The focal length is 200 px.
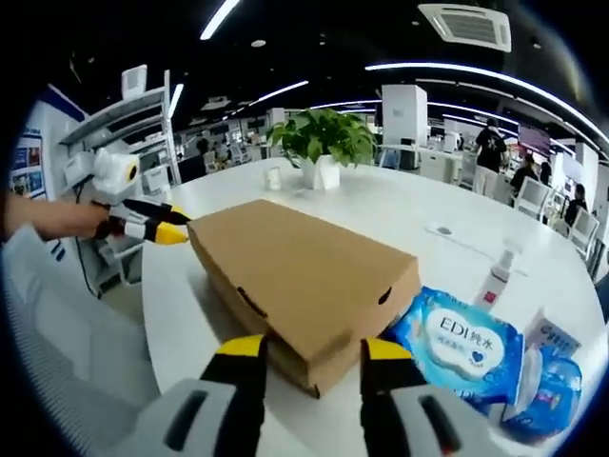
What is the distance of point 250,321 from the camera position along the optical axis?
5.58 inches

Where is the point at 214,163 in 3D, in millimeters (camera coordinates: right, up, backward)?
(-2723, 2268, -4721)

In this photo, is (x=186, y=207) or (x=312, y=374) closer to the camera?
(x=312, y=374)

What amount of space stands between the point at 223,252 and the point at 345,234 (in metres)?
0.130

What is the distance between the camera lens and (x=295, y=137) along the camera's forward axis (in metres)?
0.585

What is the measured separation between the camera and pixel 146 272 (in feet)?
1.105

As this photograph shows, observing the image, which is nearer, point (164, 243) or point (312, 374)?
point (312, 374)

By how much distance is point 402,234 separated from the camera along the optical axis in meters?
0.408

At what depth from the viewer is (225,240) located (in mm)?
218

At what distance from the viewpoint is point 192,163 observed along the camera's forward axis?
7.202 ft

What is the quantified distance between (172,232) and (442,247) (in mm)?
479

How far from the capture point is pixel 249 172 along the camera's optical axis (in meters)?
1.164

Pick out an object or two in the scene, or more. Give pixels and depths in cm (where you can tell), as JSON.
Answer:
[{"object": "spray bottle", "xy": [495, 275]}, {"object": "power strip", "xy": [447, 231], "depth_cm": 41.0}]

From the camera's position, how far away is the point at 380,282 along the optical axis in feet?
0.470

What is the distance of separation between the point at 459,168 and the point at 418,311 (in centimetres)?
328.7

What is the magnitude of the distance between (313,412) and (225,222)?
25.9cm

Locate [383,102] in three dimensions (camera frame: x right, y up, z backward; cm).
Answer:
(197.8, 401.0, -431.1)

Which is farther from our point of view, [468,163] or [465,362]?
[468,163]
